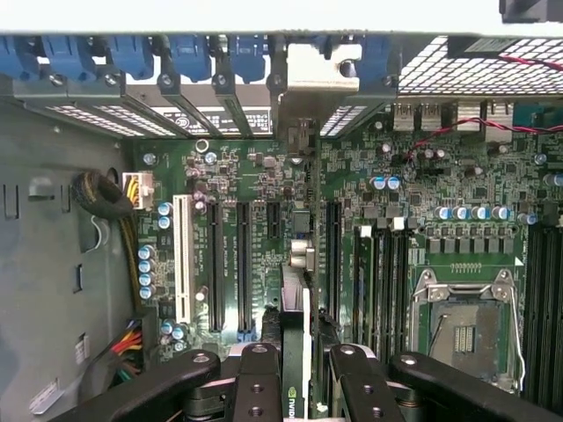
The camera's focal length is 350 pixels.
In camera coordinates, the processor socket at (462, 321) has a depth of 24.5 cm.
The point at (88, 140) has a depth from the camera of 19.2 cm.
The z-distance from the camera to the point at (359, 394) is 8.1 cm.
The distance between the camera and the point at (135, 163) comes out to 23.8 cm.
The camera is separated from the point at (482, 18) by 8.7 cm.
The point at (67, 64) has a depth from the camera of 11.6 cm.
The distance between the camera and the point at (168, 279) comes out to 24.2 cm.
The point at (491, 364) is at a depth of 24.8 cm.
